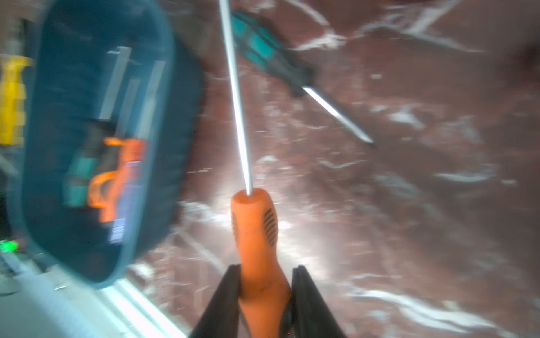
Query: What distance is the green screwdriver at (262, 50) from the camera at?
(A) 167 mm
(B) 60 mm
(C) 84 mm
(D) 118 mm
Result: A
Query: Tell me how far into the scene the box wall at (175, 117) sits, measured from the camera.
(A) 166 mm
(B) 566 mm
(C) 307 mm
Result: A
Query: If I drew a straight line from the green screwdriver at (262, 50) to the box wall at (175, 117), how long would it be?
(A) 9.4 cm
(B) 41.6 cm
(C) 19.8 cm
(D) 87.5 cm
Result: A
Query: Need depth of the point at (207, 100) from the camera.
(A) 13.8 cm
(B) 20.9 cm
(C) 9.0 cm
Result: B
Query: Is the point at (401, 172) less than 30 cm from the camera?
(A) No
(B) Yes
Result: B
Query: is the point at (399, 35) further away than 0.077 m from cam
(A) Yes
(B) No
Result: A
